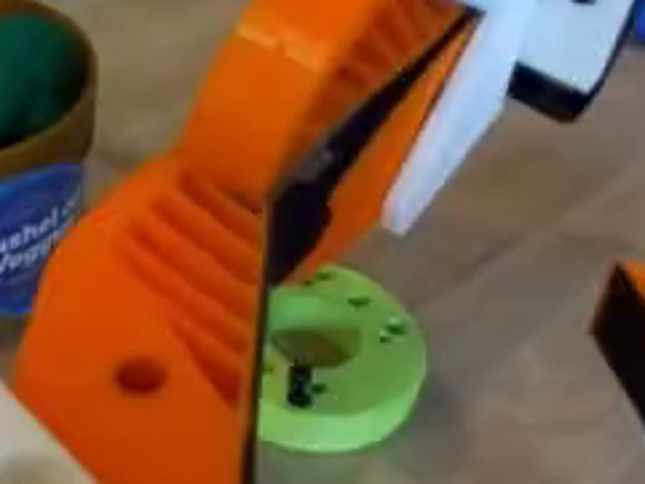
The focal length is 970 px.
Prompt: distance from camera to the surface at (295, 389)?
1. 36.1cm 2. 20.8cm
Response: 1.

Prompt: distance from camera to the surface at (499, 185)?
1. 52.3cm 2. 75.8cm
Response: 1.

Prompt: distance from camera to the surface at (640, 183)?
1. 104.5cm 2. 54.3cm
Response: 2.

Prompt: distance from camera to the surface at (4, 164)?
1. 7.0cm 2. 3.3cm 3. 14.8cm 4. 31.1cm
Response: 4.

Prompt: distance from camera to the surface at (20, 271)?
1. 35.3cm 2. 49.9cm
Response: 1.

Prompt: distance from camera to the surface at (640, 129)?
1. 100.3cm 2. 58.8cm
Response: 2.

